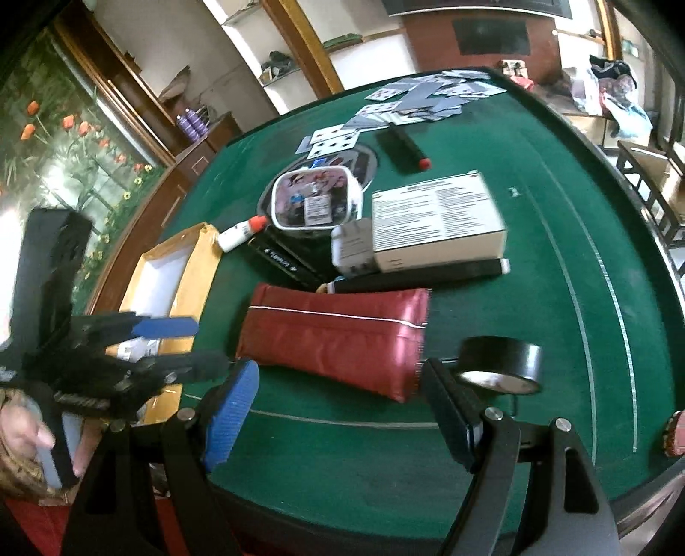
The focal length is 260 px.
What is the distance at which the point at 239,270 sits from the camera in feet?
1.024

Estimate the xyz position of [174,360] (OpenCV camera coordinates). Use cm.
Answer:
(-8.7, 3.7, 11.4)

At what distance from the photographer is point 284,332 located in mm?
203

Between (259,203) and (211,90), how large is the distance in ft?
5.485

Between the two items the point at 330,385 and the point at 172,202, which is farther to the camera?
the point at 172,202

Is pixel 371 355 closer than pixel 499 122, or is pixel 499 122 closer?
pixel 371 355

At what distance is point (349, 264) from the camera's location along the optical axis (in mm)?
217

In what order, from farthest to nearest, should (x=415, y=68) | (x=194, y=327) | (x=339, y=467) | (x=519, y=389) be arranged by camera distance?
(x=415, y=68) → (x=194, y=327) → (x=339, y=467) → (x=519, y=389)

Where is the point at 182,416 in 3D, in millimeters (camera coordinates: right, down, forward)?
(-51, 41, 67)

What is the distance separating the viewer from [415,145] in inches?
11.42

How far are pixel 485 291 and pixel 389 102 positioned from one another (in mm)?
449

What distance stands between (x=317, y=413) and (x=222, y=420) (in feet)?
0.413

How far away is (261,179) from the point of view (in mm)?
433

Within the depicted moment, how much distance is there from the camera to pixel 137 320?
0.157m

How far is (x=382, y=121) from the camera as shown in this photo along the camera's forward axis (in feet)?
1.240

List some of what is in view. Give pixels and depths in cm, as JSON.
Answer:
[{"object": "black pen", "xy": [428, 274], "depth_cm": 19.5}, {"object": "red zipped pouch", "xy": [334, 338], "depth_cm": 18.7}, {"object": "yellow-rimmed box", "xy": [171, 278], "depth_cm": 37.8}, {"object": "black tape roll", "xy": [501, 364], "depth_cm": 10.7}, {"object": "green felt table", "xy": [535, 265], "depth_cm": 17.2}]

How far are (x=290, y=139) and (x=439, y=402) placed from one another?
22.09 inches

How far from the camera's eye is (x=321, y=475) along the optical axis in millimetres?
158
